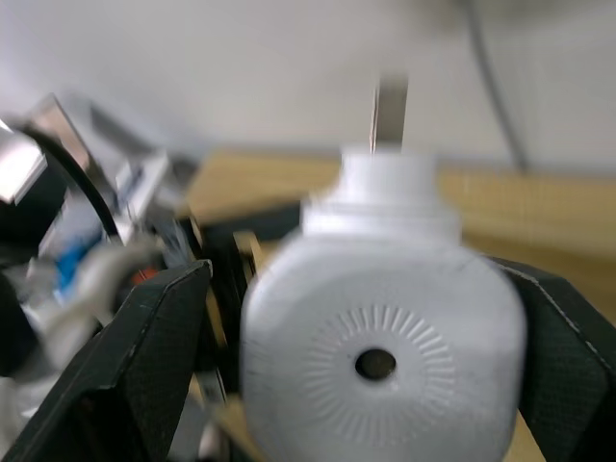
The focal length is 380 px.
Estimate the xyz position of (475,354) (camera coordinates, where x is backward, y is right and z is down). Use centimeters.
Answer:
(-7.3, 3.2, 2.4)

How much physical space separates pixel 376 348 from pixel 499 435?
0.097ft

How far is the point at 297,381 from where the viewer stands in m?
0.078

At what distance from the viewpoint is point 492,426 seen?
75mm

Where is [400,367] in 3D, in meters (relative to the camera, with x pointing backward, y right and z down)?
(-0.077, 0.018, 0.028)

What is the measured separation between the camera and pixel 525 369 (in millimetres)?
78

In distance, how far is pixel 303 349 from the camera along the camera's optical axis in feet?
0.254

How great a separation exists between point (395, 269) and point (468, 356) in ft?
0.073

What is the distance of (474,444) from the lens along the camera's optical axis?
7.7 centimetres

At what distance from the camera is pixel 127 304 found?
74 mm

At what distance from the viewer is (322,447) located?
0.262 ft

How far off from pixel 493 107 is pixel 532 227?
93 millimetres

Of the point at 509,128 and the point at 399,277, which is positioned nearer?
the point at 399,277

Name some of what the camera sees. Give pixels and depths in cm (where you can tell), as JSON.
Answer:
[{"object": "metal prong", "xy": [391, 112]}, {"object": "white mosquito repellent heater", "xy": [381, 355], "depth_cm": 7.8}]

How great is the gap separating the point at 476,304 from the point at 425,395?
22 mm

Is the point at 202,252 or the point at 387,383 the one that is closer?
the point at 387,383

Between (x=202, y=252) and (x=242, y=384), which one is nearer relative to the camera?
(x=242, y=384)

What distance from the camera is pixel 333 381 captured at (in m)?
0.078
